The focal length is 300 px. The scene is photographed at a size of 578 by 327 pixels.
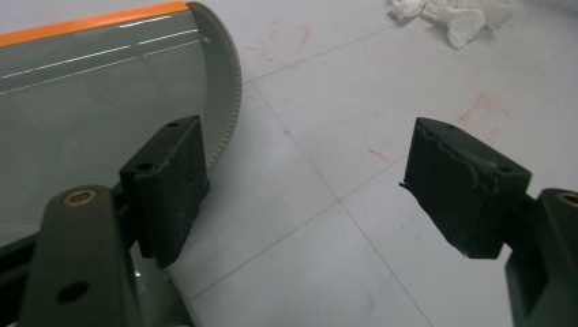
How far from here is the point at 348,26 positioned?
22.8 centimetres

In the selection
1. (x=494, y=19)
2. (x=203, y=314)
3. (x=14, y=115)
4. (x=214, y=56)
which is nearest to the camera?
(x=203, y=314)

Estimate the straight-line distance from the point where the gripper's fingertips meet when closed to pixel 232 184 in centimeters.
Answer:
6.0

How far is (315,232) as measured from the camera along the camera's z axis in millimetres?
151

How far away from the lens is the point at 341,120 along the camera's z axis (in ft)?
0.61

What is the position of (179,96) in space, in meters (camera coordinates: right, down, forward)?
(-0.064, -0.040, 0.172)

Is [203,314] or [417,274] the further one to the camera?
[417,274]

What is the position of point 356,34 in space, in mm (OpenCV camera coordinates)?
(51, -99, 226)

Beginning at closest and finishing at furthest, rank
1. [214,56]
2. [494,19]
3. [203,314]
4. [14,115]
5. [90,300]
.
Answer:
1. [90,300]
2. [203,314]
3. [14,115]
4. [214,56]
5. [494,19]

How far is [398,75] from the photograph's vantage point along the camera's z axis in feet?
0.70

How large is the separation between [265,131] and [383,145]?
74mm

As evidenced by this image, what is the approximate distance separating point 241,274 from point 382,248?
2.87 inches

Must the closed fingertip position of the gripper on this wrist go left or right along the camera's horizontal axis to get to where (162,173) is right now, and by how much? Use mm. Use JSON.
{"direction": "left", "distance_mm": 36}

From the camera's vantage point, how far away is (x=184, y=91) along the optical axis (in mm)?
175

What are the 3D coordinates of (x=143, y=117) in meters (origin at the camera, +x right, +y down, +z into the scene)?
(-0.080, -0.025, 0.162)

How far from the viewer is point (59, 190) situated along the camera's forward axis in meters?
0.14

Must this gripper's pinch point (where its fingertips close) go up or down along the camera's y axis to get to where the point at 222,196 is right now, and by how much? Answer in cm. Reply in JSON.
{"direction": "down", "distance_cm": 2.2}

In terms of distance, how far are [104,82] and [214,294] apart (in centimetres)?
13.2

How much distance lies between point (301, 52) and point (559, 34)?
260mm

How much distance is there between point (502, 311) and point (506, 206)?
0.12 metres

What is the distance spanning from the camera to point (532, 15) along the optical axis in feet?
0.93

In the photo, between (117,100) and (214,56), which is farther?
(214,56)

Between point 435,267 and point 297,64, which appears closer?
point 435,267

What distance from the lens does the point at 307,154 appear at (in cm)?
17.1

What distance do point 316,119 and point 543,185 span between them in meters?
0.16

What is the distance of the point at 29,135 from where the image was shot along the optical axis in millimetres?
145

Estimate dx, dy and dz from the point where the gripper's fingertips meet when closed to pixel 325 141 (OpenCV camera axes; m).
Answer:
(0.017, -0.009, 0.070)
